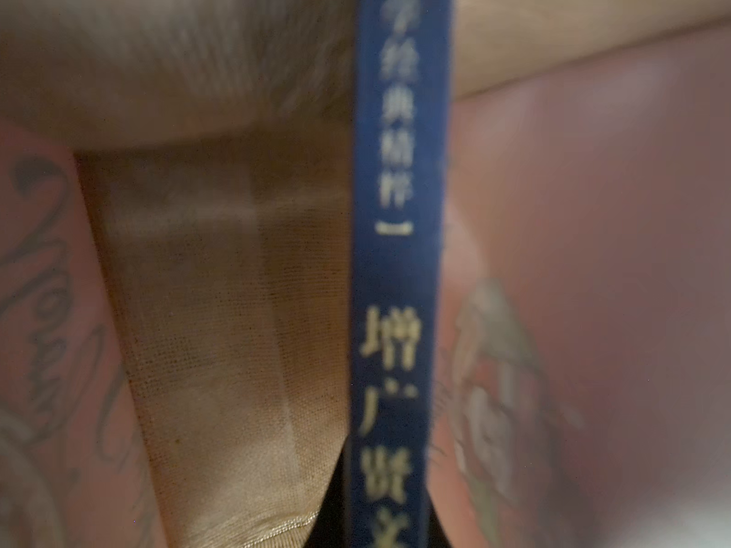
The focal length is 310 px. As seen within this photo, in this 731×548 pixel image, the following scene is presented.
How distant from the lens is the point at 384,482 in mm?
51

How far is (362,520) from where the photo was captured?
5.2 centimetres

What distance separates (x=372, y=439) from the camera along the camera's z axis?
0.05 metres

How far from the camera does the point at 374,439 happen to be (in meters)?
0.05

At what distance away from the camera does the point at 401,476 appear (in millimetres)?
51
